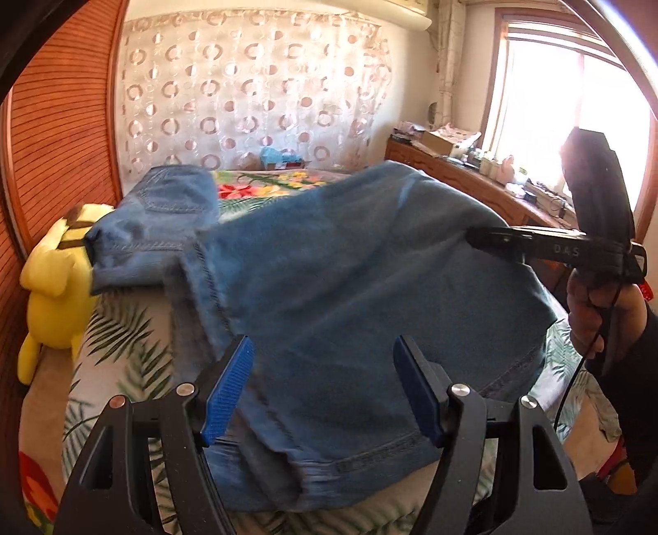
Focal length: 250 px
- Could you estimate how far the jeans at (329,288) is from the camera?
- The jeans at (329,288) sits about 17 centimetres away.
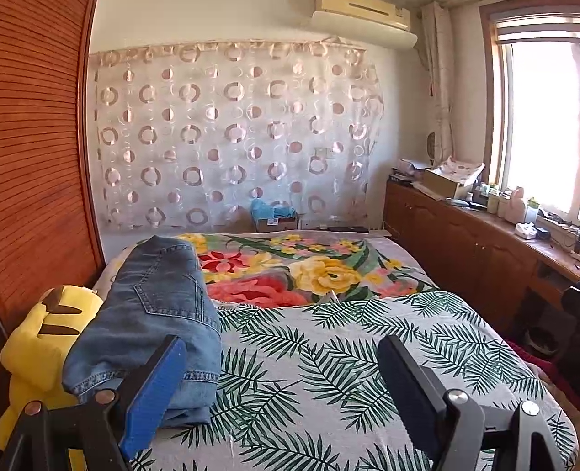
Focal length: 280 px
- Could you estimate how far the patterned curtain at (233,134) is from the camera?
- The patterned curtain at (233,134) sits about 192 centimetres away.
